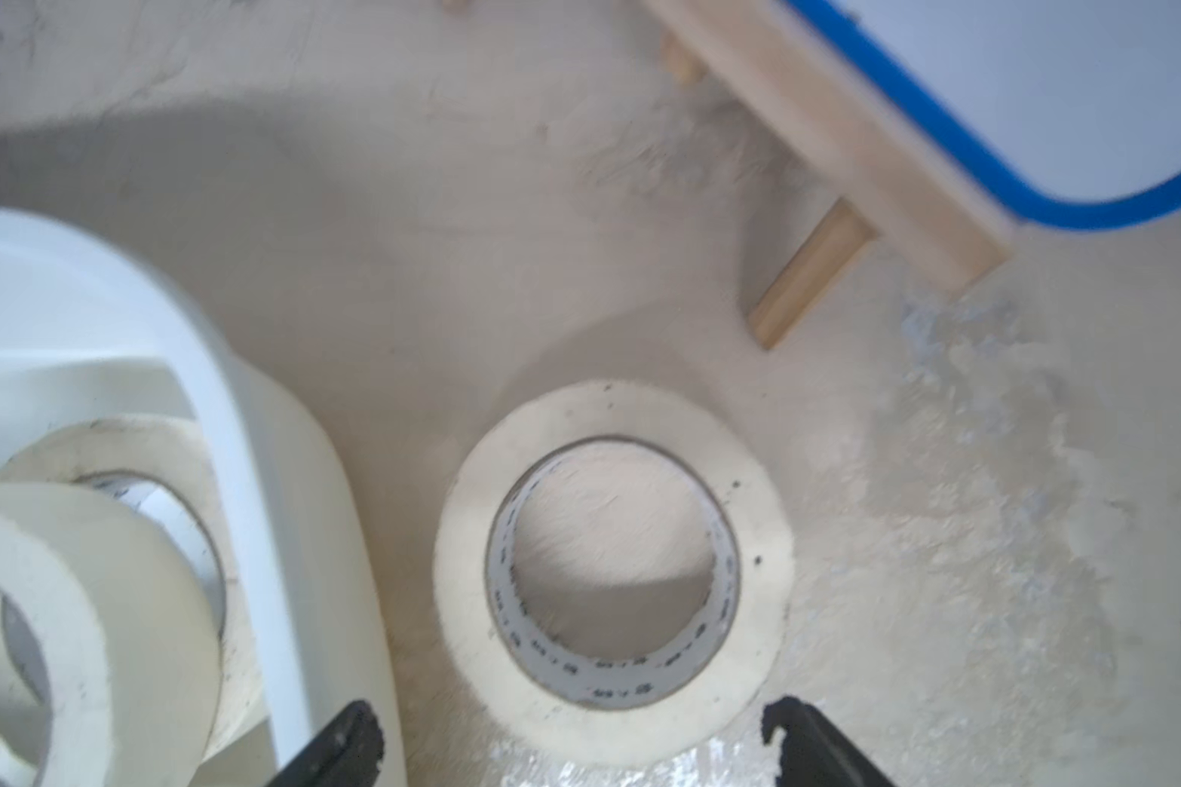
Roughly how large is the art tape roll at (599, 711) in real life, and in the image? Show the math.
True size ≈ 11.2 cm
Opposite edges: (436, 541), (785, 605)
Apparent size = √((785 - 436)² + (605 - 541)²) = 355 px
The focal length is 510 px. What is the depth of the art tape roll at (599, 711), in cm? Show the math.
Distance = focal length × true size / apparent size = 510 × 11.2 / 355 = 16.1 cm
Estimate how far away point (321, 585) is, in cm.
12.9
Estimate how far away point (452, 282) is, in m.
0.206
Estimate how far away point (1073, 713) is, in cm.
18.5
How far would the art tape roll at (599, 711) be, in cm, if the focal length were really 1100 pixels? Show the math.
Distance = focal length × true size / apparent size = 1100 × 11.2 / 355 = 34.7 cm
